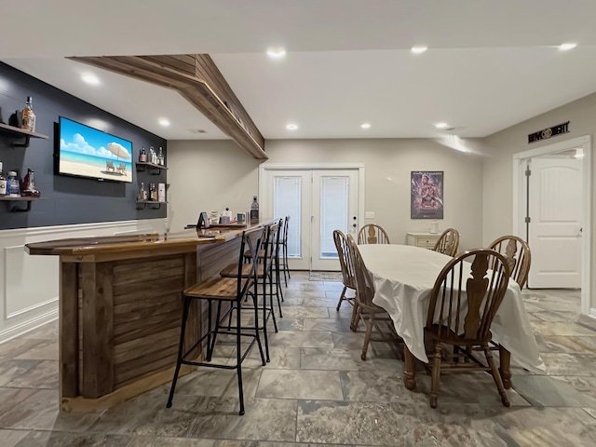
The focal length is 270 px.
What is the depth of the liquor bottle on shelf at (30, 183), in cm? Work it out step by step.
Opposite edges: (30, 168), (30, 196)
Real size: about 26.5 cm
Apparent size = 196 - 168 = 28 px
Depth = focal length * real size / apparent size = 270 * 26.5 / 28 = 255.5 cm
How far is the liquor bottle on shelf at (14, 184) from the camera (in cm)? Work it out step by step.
Opposite edges: (13, 170), (13, 197)
Real size: about 23.3 cm
Apparent size = 197 - 170 = 27 px
Depth = focal length * real size / apparent size = 270 * 23.3 / 27 = 233.0 cm
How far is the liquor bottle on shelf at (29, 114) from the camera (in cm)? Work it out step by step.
Opposite edges: (29, 96), (28, 131)
Real size: about 32.1 cm
Apparent size = sqrt((29 - 28)^2 + (131 - 96)^2) = 35 px
Depth = focal length * real size / apparent size = 270 * 32.1 / 35 = 247.6 cm
